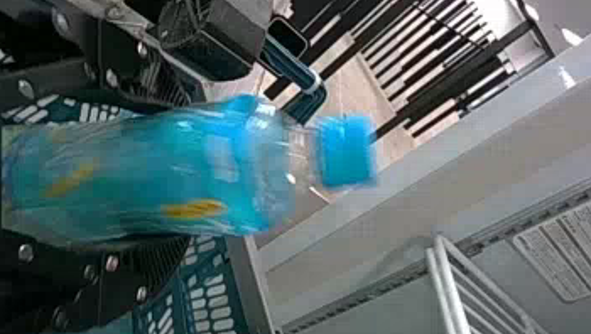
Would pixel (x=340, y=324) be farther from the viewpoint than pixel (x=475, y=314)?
Yes
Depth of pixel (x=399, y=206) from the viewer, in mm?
291mm
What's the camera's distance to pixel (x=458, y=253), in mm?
298mm
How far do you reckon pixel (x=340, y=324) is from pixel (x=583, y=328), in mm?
264mm
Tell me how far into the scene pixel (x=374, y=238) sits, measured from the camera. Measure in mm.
315mm
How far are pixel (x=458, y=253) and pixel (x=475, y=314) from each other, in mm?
50mm
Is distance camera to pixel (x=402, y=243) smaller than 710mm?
Yes
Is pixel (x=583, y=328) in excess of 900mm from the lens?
No
